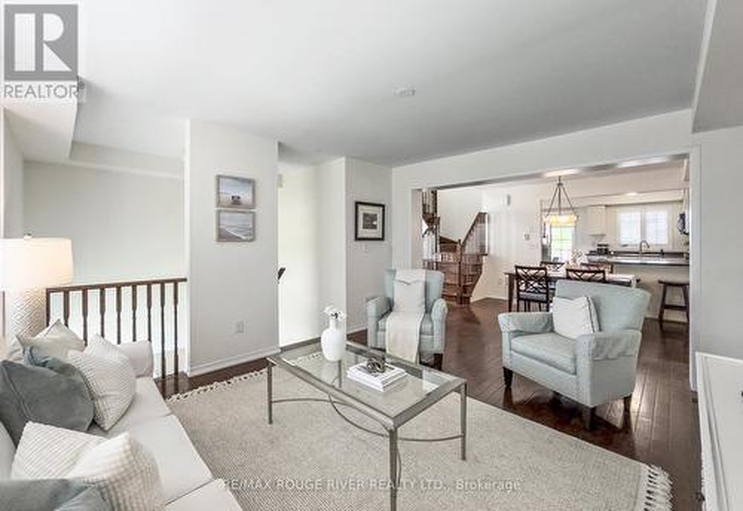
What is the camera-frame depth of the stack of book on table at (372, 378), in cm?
194.3
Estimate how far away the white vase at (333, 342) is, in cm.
221.9
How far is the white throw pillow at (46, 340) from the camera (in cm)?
156.9
